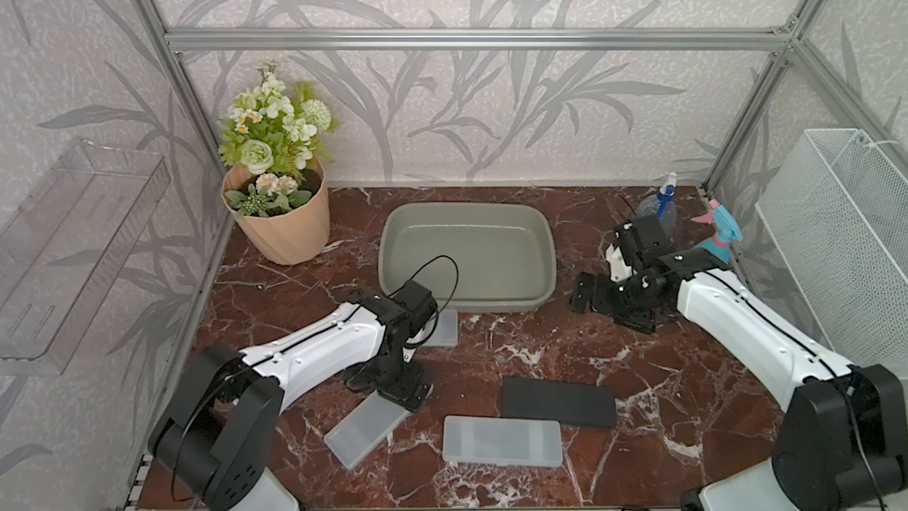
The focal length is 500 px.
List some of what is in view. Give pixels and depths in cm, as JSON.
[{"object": "artificial green white flowers", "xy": [271, 135], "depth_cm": 91.9}]
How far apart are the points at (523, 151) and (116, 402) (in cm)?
95.3
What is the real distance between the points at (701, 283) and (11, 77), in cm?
90.6
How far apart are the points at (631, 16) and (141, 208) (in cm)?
90.4
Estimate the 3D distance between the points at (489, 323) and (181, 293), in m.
0.65
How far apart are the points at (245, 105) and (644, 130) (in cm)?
86.2
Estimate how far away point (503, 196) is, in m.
1.22
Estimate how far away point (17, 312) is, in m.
0.65
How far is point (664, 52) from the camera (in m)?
1.01
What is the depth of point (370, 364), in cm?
72.1
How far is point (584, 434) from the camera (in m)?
0.86
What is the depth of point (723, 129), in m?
1.16
